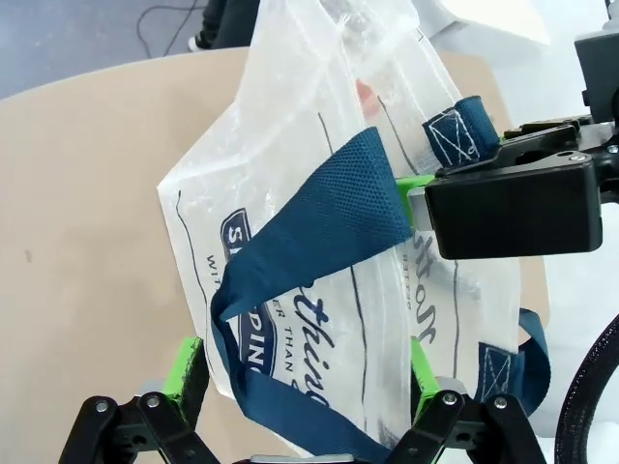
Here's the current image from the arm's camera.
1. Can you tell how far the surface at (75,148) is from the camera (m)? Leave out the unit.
0.313
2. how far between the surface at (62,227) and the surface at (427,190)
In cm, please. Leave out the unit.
34.9
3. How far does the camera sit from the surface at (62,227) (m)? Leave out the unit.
0.302
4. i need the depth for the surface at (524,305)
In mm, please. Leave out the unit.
583
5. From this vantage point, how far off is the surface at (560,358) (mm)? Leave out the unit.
1095
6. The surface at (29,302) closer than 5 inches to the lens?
No.
